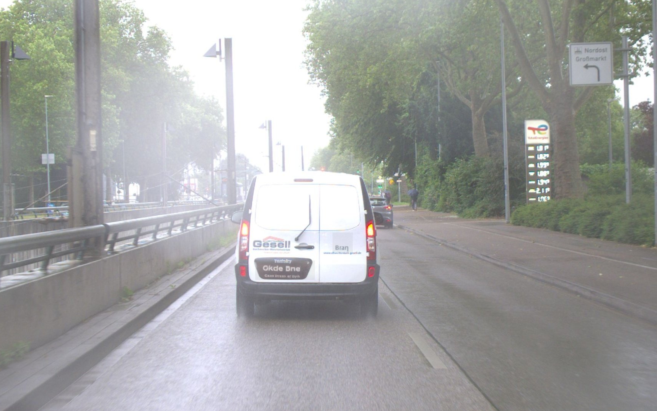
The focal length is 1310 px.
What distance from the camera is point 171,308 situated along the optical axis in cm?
1655

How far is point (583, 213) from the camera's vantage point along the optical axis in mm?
41282

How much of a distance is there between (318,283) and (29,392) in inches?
247

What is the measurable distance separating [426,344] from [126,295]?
183 inches

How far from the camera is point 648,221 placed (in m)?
32.8

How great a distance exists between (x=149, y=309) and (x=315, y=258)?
7.24 ft

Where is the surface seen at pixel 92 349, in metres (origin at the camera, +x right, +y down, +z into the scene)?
(-2.09, 1.27, 11.59)

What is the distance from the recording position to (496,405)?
951cm

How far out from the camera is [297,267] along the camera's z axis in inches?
591

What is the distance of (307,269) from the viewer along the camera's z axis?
1498cm

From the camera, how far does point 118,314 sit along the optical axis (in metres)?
14.9

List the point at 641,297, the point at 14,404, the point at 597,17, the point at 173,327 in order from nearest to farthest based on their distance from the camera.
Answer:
the point at 14,404 < the point at 173,327 < the point at 641,297 < the point at 597,17

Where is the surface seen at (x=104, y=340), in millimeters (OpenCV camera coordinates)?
(-2081, 1246, 12175)

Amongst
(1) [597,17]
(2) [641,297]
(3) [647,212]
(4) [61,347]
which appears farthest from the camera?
(1) [597,17]

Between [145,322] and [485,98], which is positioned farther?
[485,98]

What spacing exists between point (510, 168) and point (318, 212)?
2007 inches

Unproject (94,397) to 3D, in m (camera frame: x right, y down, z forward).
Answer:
(-1.74, 1.42, 9.78)

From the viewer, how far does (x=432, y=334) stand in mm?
14707

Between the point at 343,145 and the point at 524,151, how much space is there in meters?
51.8

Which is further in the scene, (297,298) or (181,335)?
(297,298)

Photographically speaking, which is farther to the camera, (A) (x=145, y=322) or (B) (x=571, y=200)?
(B) (x=571, y=200)

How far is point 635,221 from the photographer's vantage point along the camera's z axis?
3338cm

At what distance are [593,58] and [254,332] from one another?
78.8ft
